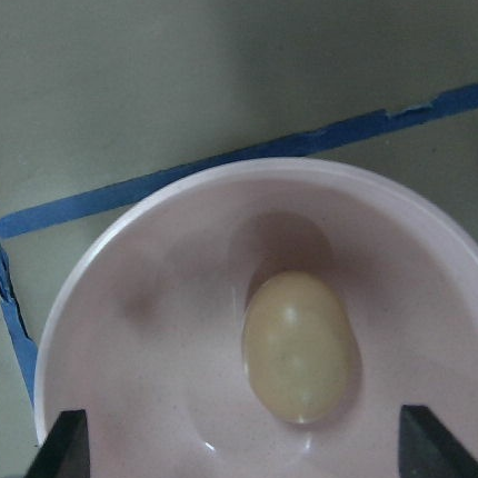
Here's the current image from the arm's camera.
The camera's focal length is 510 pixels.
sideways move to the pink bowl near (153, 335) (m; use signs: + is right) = -0.031
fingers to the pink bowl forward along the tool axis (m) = 0.048
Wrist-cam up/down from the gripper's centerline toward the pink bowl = up
